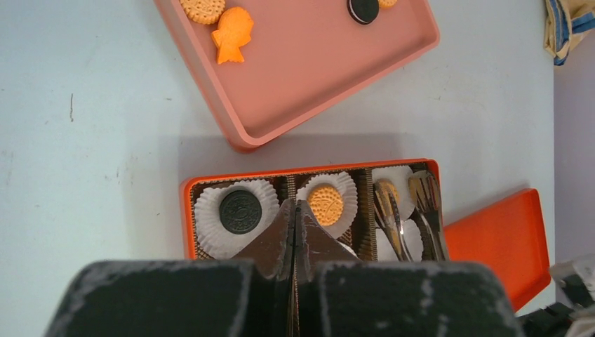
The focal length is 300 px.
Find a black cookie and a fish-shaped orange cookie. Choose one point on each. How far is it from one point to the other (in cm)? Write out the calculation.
Black cookie: pixel (241, 211), depth ≈ 32.1 cm
Fish-shaped orange cookie: pixel (232, 31), depth ≈ 30.8 cm
Offset in the image plane ≈ 18.6 cm
Depth offset = 32.1 − 30.8 = 1.3 cm
Straight-line distance = √(offset in the image plane² + depth offset²) = √(18.6² + 1.3²) = 18.6 cm
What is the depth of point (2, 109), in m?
0.25
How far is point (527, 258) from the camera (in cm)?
59.3
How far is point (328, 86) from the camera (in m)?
0.38
